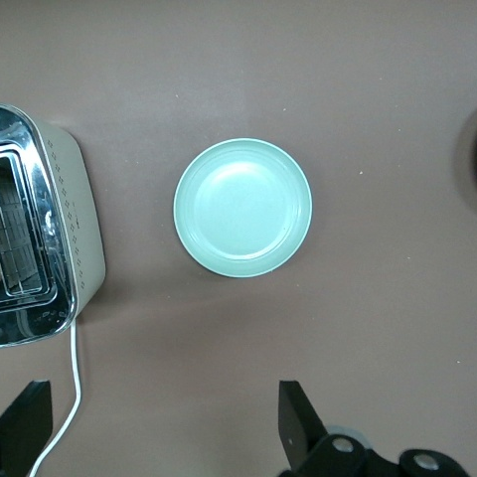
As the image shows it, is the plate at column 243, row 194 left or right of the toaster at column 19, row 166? Right
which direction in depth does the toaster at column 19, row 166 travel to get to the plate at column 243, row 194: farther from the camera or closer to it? Farther
